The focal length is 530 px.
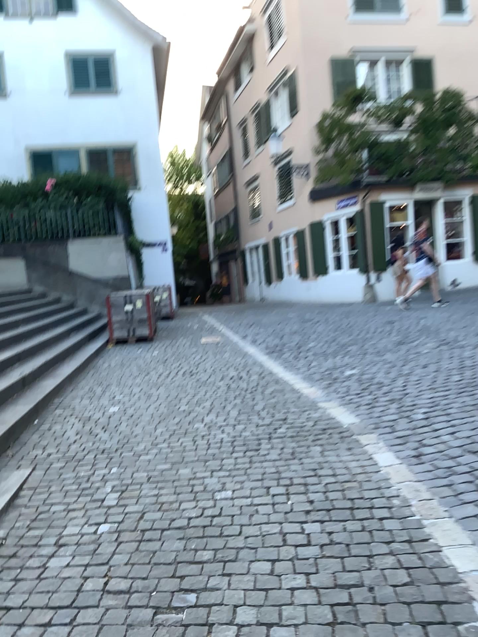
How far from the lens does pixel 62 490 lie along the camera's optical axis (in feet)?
10.5

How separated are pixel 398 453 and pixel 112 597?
6.61 ft

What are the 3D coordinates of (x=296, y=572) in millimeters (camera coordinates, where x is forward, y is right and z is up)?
(2223, 244, -1090)

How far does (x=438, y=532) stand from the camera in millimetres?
2445

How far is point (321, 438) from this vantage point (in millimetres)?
3818

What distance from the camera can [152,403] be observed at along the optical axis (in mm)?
4973

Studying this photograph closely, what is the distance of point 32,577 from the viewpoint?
2.32 metres

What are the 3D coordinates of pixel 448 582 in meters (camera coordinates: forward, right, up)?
(2.07, 0.82, -1.06)

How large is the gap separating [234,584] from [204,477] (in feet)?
3.59

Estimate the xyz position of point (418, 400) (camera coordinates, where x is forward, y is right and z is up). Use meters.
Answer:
(4.40, 1.49, -0.74)

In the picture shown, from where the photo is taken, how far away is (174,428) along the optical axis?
4258 millimetres

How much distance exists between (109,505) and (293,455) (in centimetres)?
123

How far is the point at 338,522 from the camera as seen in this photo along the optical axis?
2596 millimetres

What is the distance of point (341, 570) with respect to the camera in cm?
222

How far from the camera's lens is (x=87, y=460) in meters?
3.67

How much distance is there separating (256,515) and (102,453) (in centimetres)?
151
